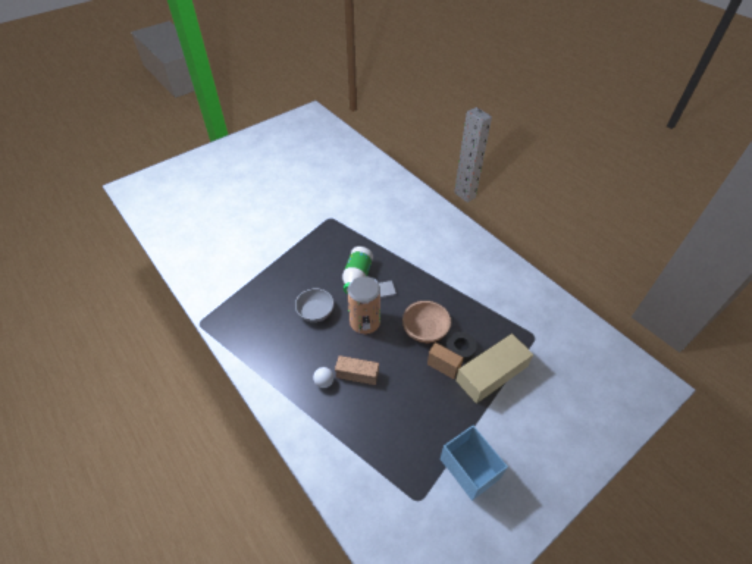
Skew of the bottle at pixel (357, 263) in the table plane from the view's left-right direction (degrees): 76 deg
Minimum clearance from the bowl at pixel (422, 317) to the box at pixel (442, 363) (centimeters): 1.8cm
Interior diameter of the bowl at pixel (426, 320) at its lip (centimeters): 9.4cm
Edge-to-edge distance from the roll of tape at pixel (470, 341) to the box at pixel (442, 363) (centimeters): 1.4cm
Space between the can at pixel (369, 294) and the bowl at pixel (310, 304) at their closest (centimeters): 4.0cm
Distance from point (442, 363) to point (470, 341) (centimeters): 9.2cm
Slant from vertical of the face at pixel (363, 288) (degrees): 90 deg
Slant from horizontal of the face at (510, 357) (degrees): 1 deg
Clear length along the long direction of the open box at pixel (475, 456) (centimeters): 8.3cm
